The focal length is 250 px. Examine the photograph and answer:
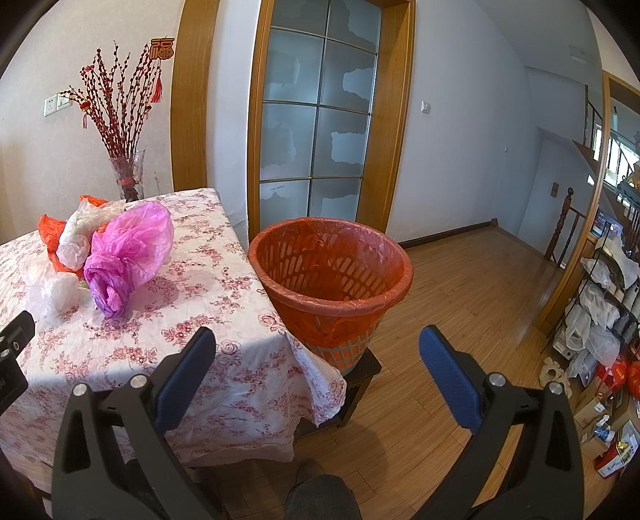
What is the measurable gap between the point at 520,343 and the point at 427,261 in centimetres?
106.1

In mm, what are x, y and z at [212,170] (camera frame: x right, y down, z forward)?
(-493, -420, 1012)

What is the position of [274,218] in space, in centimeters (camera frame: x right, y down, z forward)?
(-30.4, -29.6, 166.2)

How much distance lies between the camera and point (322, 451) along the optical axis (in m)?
0.702

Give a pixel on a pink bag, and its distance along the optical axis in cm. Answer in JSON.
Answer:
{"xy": [128, 251], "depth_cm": 23.0}

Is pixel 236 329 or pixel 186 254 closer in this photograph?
pixel 236 329

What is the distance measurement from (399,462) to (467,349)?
77.7cm

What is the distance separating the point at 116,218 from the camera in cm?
24.8

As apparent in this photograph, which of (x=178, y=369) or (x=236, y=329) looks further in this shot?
(x=236, y=329)

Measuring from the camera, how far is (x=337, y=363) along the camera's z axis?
0.420 meters

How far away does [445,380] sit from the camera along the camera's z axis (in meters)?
0.081

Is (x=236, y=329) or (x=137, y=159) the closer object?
(x=236, y=329)

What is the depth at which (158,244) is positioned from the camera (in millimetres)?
247

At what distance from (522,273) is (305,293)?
8.746 feet

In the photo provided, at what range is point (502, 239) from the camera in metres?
2.782

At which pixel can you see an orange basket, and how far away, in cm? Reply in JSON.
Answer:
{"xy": [332, 275], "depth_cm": 58.4}

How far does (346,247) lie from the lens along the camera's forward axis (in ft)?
1.804

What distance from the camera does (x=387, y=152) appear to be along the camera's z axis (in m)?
1.549

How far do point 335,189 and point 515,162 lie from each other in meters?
3.327
